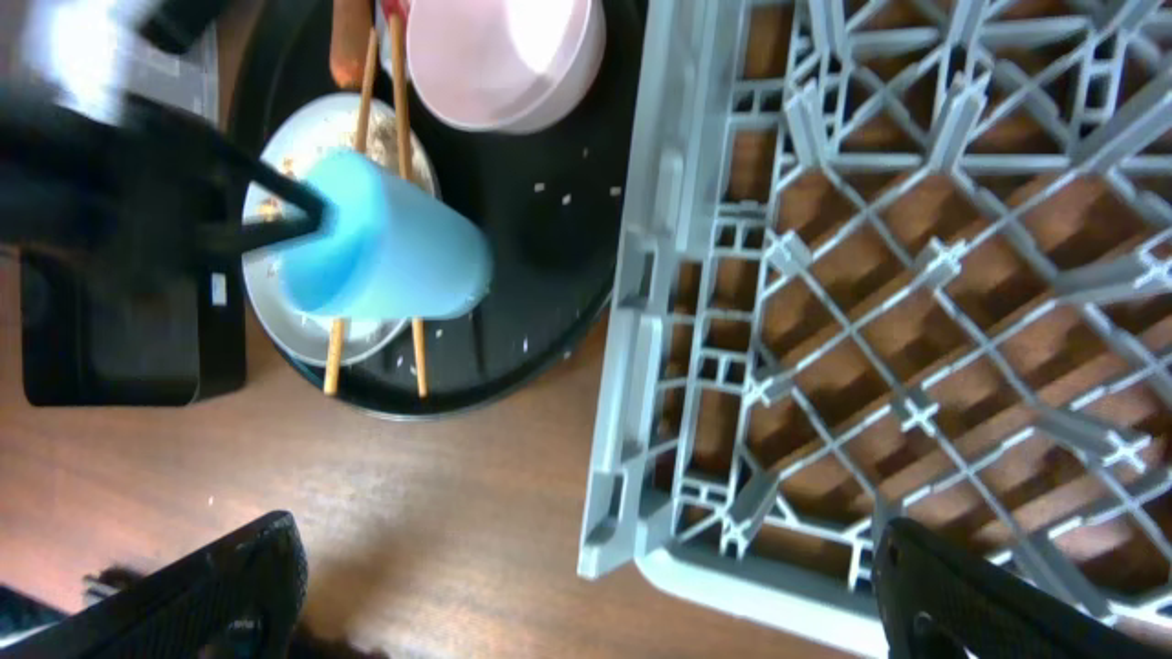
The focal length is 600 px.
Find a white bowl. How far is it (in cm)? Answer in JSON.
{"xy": [504, 54], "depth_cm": 37.1}
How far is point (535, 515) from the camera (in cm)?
36.0
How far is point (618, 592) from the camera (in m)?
0.335
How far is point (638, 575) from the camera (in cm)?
33.0
